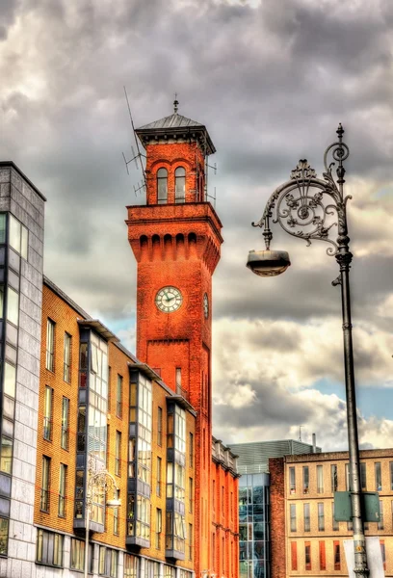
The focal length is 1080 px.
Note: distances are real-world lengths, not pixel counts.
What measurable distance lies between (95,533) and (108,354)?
10.3 meters

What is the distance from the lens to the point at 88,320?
57594 millimetres

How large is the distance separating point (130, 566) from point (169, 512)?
964 cm

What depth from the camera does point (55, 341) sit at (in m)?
53.7

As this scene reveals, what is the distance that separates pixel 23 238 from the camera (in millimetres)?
49188

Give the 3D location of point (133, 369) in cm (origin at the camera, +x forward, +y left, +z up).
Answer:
(6738, 395, -504)

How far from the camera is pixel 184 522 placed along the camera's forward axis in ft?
253

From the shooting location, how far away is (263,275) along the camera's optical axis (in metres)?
20.3

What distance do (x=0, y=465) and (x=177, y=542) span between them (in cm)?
3172

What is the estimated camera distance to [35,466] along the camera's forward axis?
49.0 metres

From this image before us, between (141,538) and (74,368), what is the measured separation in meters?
14.3

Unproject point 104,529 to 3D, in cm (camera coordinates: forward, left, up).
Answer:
(5884, 503, -1315)

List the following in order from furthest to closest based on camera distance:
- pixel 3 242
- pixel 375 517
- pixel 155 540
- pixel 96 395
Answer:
pixel 155 540
pixel 96 395
pixel 3 242
pixel 375 517

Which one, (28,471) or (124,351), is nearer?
(28,471)

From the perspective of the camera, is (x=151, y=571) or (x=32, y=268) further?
(x=151, y=571)

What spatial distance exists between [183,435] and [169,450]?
12.0 feet

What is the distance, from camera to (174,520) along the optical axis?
241ft

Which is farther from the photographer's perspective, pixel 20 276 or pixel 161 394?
pixel 161 394

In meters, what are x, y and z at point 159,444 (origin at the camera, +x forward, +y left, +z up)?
(73.12, 2.52, -10.58)

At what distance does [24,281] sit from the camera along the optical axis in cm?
4869

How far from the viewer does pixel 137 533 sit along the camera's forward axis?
212 ft

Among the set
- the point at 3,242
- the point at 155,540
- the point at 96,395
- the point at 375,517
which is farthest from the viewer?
the point at 155,540

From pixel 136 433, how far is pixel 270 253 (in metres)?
47.7
